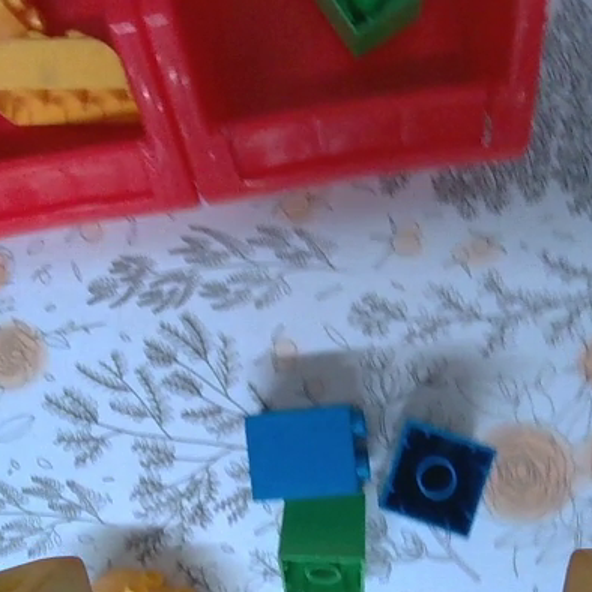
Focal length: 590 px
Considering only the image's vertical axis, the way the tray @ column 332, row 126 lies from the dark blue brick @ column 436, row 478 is up.
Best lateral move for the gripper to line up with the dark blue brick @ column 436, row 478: right.
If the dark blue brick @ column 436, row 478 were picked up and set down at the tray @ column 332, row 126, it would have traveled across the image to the left.
